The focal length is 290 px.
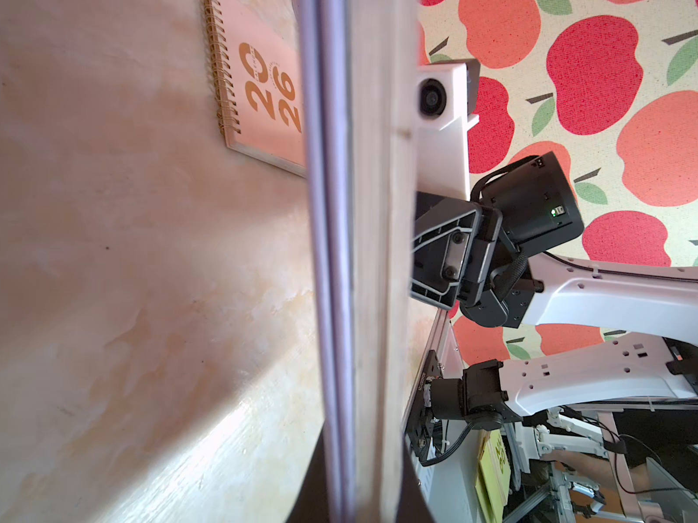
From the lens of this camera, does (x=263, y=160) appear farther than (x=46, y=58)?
Yes

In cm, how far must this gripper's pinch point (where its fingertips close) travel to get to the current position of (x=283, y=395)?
18.1

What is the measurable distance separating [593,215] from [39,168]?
812 millimetres

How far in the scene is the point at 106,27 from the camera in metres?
0.20

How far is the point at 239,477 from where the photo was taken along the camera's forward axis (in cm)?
20.9

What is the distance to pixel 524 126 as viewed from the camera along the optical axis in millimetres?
603

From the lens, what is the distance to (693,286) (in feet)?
0.87

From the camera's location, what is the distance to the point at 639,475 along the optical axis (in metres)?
0.73

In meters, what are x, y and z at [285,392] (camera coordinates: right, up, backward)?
(-0.055, -0.108, -0.259)

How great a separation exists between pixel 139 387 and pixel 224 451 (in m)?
0.07

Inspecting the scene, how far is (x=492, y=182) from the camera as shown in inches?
9.57

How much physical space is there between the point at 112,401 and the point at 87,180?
0.386ft

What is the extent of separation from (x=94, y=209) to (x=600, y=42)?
0.77 metres

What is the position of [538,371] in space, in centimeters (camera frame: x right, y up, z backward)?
(27.5, -14.9, -42.5)

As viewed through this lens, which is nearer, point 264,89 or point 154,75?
point 154,75

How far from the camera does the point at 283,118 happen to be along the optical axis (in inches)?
12.87

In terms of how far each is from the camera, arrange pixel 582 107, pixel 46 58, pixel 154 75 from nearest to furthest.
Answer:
pixel 46 58 < pixel 154 75 < pixel 582 107

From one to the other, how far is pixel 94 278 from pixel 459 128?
0.21 metres

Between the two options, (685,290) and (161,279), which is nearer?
(161,279)

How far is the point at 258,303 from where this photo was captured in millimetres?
255

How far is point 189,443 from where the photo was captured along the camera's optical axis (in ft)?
0.61

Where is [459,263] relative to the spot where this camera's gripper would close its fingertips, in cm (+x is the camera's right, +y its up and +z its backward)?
(6.2, 4.8, -7.2)

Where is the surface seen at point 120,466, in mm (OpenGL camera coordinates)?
(-121, -102, -158)

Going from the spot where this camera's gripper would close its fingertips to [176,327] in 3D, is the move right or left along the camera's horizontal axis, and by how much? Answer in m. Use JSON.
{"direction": "left", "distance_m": 0.115}

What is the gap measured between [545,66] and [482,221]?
58.6 cm

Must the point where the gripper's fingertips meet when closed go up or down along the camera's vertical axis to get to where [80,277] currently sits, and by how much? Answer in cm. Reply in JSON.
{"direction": "up", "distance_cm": 4.1}

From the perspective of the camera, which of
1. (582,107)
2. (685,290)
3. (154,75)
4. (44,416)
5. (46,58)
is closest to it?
(44,416)
